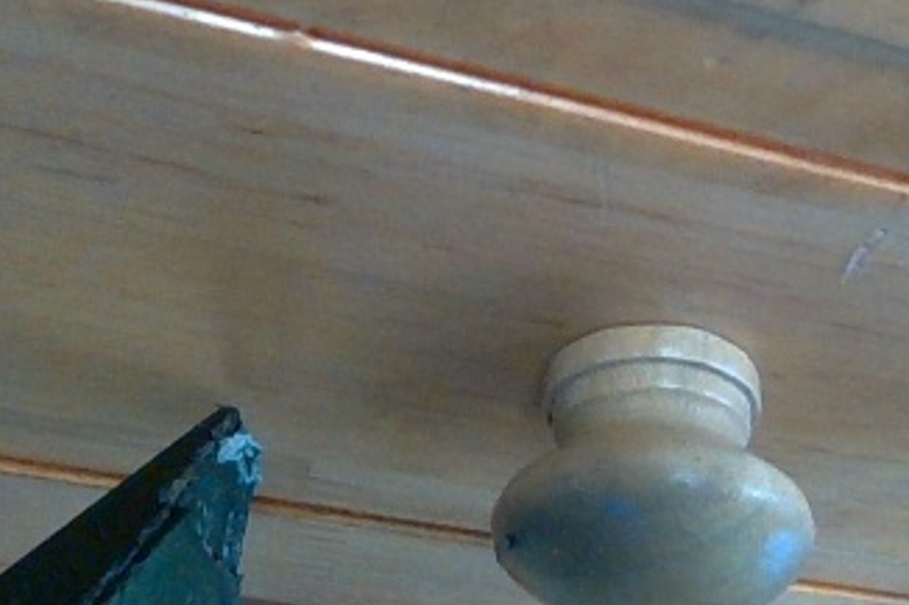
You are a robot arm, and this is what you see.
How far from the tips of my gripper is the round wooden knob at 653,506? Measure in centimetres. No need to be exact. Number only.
2
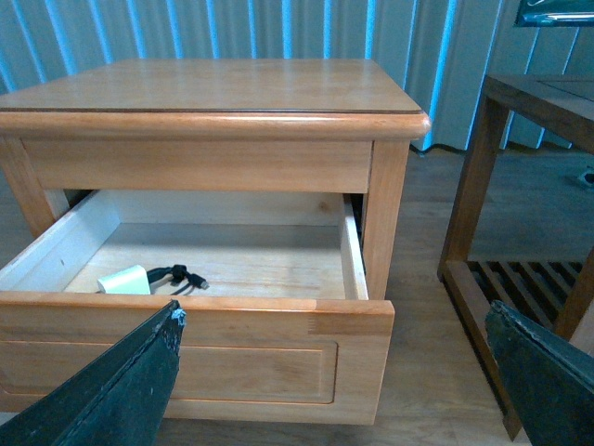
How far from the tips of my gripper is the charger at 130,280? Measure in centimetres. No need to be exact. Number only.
35
